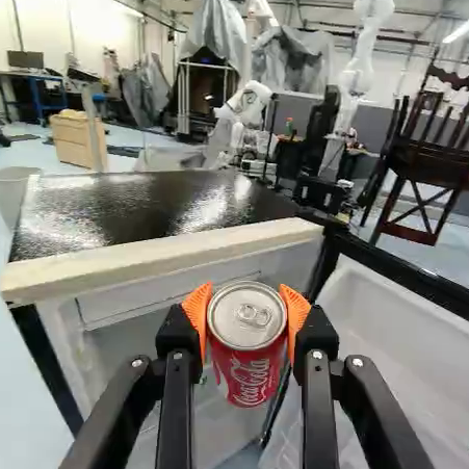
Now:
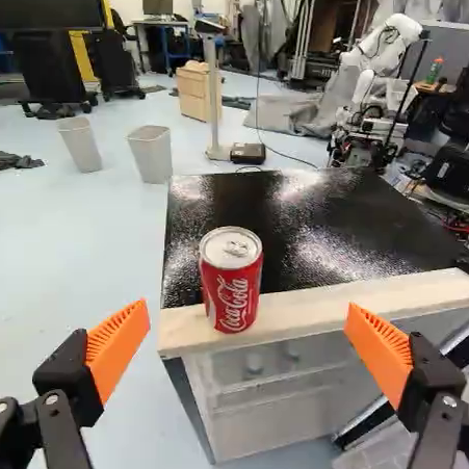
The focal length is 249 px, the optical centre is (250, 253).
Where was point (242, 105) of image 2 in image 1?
[130, 153]
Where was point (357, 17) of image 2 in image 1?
[226, 86]
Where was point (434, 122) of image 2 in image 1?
[296, 164]
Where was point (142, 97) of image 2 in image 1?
[7, 145]
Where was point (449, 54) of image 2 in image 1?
[295, 113]
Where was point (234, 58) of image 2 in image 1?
[118, 114]
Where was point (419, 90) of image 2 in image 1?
[279, 139]
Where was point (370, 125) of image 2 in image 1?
[248, 165]
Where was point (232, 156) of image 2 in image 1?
hidden
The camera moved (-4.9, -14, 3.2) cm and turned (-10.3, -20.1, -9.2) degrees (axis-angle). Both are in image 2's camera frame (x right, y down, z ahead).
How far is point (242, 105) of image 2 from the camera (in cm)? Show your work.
Same point in image 1: (130, 153)
Lens distortion: small
Without the rotation = (130, 153) rotated by (10.3, 20.1, 9.2) degrees = (240, 97)
Shift in y = 97 - 105 = -8 px, too small to triangulate
Depth ≈ 414.8 cm
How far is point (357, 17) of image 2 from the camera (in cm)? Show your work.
Same point in image 1: (226, 86)
Lens distortion: too large to triangulate
Depth ≈ 370.3 cm
